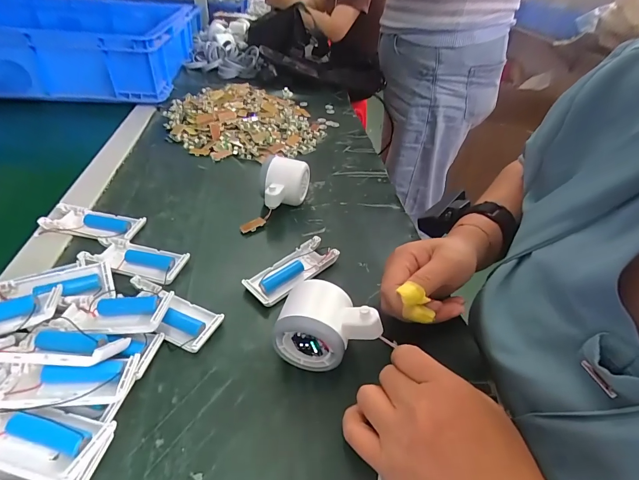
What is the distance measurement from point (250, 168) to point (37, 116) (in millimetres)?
502

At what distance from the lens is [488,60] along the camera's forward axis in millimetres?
754

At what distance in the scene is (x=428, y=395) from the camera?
0.673 ft

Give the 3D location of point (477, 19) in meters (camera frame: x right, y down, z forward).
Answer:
(0.327, -0.457, 0.701)

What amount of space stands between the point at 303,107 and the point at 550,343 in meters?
0.639

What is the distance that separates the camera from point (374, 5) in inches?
52.07

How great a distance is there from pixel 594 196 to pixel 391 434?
0.708 feet

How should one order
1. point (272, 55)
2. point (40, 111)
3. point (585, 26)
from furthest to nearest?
point (585, 26), point (272, 55), point (40, 111)

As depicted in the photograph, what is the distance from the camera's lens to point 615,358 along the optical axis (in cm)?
21.1

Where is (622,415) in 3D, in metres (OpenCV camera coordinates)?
(0.177, 0.102, 0.197)

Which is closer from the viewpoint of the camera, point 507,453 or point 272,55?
point 507,453

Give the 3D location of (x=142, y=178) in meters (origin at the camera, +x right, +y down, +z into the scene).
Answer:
(-0.256, -0.089, 0.488)

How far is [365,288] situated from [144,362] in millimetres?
216

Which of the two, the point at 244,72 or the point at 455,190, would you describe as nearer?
the point at 244,72

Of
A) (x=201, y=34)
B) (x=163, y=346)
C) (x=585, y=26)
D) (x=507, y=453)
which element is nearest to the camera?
(x=507, y=453)

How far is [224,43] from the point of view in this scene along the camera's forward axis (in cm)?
92.5

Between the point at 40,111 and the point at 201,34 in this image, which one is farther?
the point at 201,34

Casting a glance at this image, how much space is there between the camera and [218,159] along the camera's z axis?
54.3cm

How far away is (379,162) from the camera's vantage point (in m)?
0.567

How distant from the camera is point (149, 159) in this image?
530mm

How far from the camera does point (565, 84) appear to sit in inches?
72.89

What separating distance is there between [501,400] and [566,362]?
6.5 centimetres

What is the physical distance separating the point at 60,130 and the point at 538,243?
2.874 ft
